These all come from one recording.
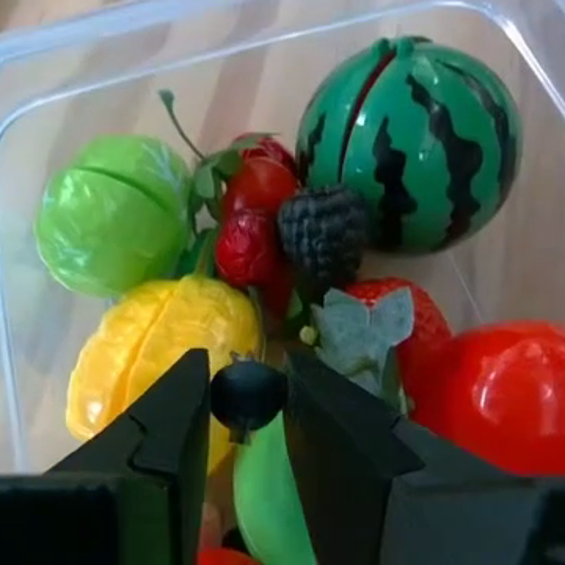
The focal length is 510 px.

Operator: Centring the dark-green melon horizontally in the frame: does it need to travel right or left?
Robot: Left
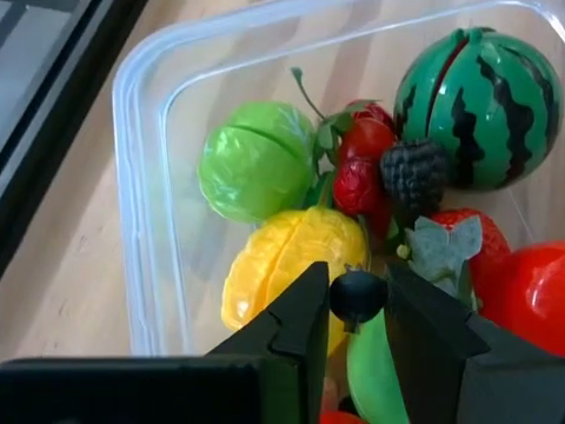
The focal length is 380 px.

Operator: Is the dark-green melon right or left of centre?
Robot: Right
